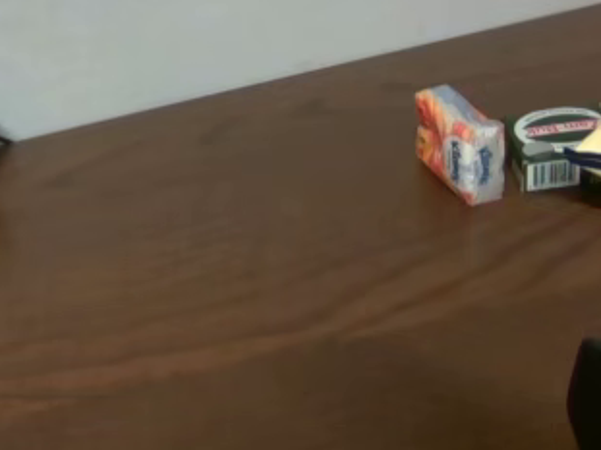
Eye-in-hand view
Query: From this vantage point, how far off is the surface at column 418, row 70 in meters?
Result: 0.572
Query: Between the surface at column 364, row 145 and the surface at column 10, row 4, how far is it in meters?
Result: 0.328
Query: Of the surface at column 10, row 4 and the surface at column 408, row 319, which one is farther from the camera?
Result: surface at column 10, row 4
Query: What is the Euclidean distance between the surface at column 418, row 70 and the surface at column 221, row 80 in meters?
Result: 0.182
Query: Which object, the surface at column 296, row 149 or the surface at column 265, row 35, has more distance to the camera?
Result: surface at column 265, row 35
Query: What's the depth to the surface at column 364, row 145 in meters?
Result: 0.480
